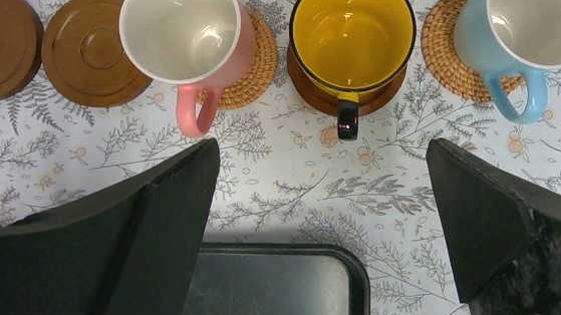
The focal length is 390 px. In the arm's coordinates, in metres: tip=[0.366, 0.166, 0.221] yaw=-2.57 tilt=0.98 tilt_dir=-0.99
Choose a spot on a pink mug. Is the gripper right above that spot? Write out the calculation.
Pink mug: pixel (186, 29)
Spot straight below the gripper: (330, 144)
Offset right in the image ≈ -0.123 m
Offset up in the image ≈ 0.098 m
Image right, in the arm's axes = (cos(yaw), sin(yaw)) = (cos(-2.57), sin(-2.57)) = (-0.841, -0.541)
Image up, in the arm's axes = (-sin(yaw), cos(yaw)) = (0.541, -0.841)
Move = offset right × image right + offset up × image up = -0.123 × (-0.841, -0.541) + 0.098 × (0.541, -0.841) = (0.156, -0.016) m
New position = tip + move = (0.366, 0.166) + (0.156, -0.016) = (0.522, 0.150) m
Length of the move = √(0.156² + (-0.016)²) = 0.157 m
Lined up (within 0.02 m)? 0.157 ≥ 0.02, so no
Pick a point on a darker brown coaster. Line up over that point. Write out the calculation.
Darker brown coaster: pixel (319, 99)
Spot straight below the gripper: (330, 144)
Offset right in the image ≈ -0.010 m
Offset up in the image ≈ 0.041 m
Image right, in the arm's axes = (cos(yaw), sin(yaw)) = (cos(-2.57), sin(-2.57)) = (-0.841, -0.541)
Image up, in the arm's axes = (-sin(yaw), cos(yaw)) = (0.541, -0.841)
Move = offset right × image right + offset up × image up = -0.010 × (-0.841, -0.541) + 0.041 × (0.541, -0.841) = (0.031, -0.029) m
New position = tip + move = (0.366, 0.166) + (0.031, -0.029) = (0.397, 0.137) m
Length of the move = √(0.031² + (-0.029)²) = 0.042 m
Already lined up (within 0.02 m)? 0.042 ≥ 0.02, so no
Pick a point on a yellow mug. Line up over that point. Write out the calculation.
Yellow mug: pixel (353, 27)
Spot straight below the gripper: (330, 144)
Offset right in the image ≈ 0.022 m
Offset up in the image ≈ 0.106 m
Image right, in the arm's axes = (cos(yaw), sin(yaw)) = (cos(-2.57), sin(-2.57)) = (-0.841, -0.541)
Image up, in the arm's axes = (-sin(yaw), cos(yaw)) = (0.541, -0.841)
Move = offset right × image right + offset up × image up = 0.022 × (-0.841, -0.541) + 0.106 × (0.541, -0.841) = (0.039, -0.101) m
New position = tip + move = (0.366, 0.166) + (0.039, -0.101) = (0.405, 0.065) m
Length of the move = √(0.039² + (-0.101)²) = 0.108 m
Already lined up (within 0.02 m)? 0.108 ≥ 0.02, so no
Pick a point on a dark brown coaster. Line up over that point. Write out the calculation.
Dark brown coaster: pixel (87, 65)
Spot straight below the gripper: (330, 144)
Offset right in the image ≈ -0.225 m
Offset up in the image ≈ 0.073 m
Image right, in the arm's axes = (cos(yaw), sin(yaw)) = (cos(-2.57), sin(-2.57)) = (-0.841, -0.541)
Image up, in the arm's axes = (-sin(yaw), cos(yaw)) = (0.541, -0.841)
Move = offset right × image right + offset up × image up = -0.225 × (-0.841, -0.541) + 0.073 × (0.541, -0.841) = (0.229, 0.060) m
New position = tip + move = (0.366, 0.166) + (0.229, 0.060) = (0.595, 0.226) m
Length of the move = √(0.229² + 0.060²) = 0.237 m
Already lined up (within 0.02 m)? 0.237 ≥ 0.02, so no
